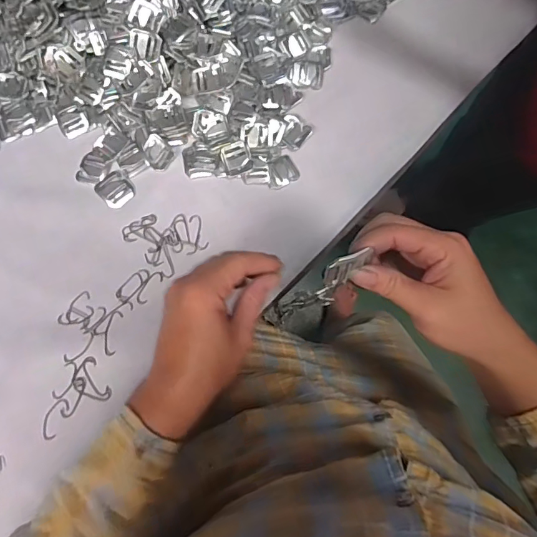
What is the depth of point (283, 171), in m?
0.472
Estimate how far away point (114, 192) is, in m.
0.461
